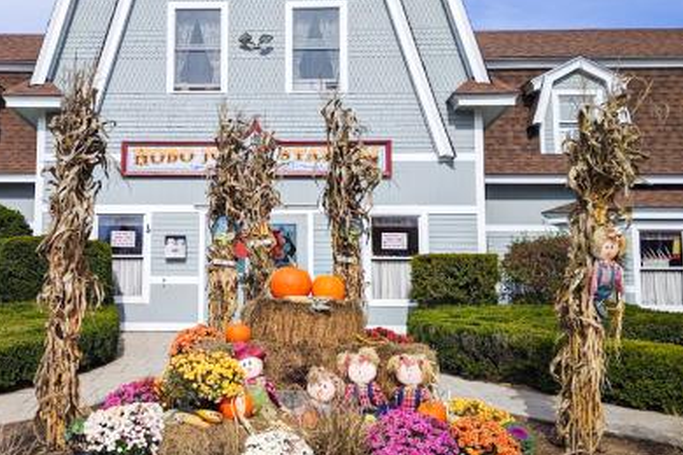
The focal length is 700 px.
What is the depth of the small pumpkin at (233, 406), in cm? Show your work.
Edges: (218, 406), (254, 406)
Real size ≈ 31.3 cm
Size in the image = 254 - 218 = 36 px
Distance = focal length × real size / size in the image = 700 × 31.3 / 36 = 608.6 cm
